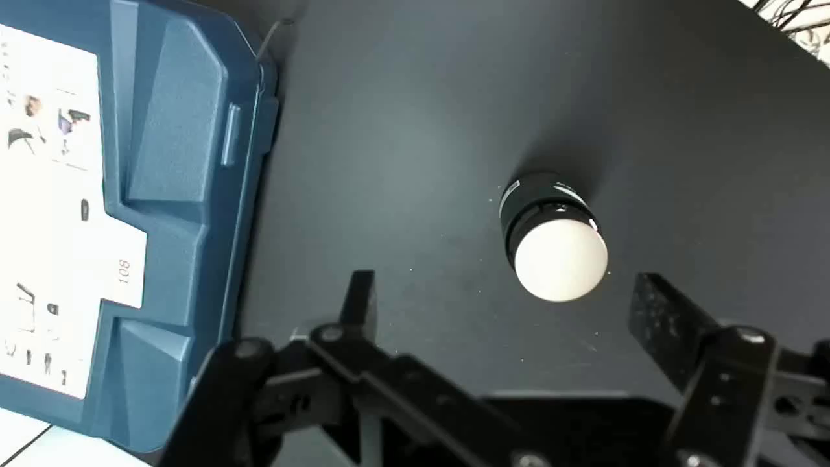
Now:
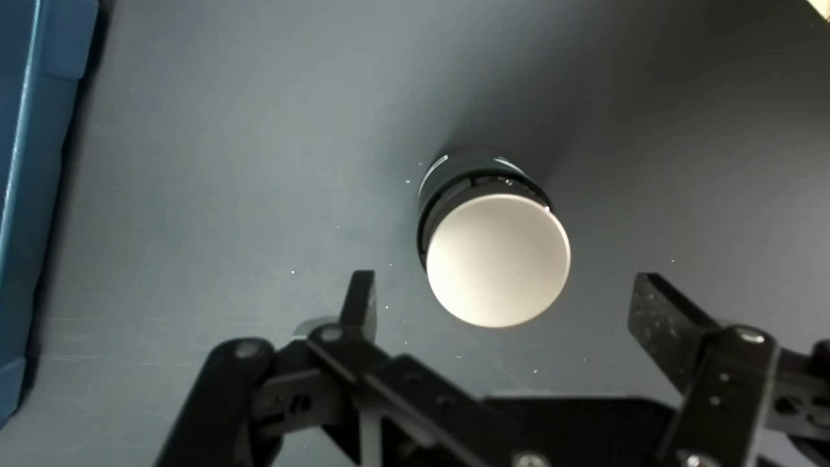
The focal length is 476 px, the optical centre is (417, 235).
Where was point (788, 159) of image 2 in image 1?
[789, 161]
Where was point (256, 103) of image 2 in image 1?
[380, 155]
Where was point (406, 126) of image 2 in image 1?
[487, 162]
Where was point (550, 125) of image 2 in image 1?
[594, 152]
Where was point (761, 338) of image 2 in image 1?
on the gripper
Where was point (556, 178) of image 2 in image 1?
[599, 194]
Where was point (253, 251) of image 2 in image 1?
[382, 257]
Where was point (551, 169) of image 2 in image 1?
[598, 183]
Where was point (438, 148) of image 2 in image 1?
[511, 174]
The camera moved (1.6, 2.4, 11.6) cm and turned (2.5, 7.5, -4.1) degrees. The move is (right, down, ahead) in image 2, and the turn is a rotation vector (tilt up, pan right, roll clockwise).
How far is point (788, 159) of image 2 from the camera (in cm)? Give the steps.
Same point in image 1: (789, 161)
Lens distortion: small
Corrected for the turn = (789, 161) rotated by (-2.5, -7.5, 4.1) degrees = (699, 210)
Disparity in x = 699 - 788 = -89 px
Pixels from centre = 699 - 417 = 282 px
Depth = (focal length * move right - pixels from centre * move ahead) / disparity = (476 * 1.6 - 282 * 11.6) / (-89) = (761.6 - 3271.2) / (-89) = -2509.6 / (-89) = 28.2 cm
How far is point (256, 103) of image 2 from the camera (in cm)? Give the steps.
Same point in image 1: (380, 155)
Lens distortion: small
Corrected for the turn = (380, 155) rotated by (-2.5, -7.5, 4.1) degrees = (322, 170)
Disparity in y = 170 - 103 = 67 px
Pixels from centre = 170 - 235 = -65 px
Depth = (focal length * move down - pixels from centre * move ahead) / disparity = (476 * 2.4 - (-65) * 11.6) / 67 = (1142.4 - (-754)) / 67 = 1896.4 / 67 = 28.3 cm
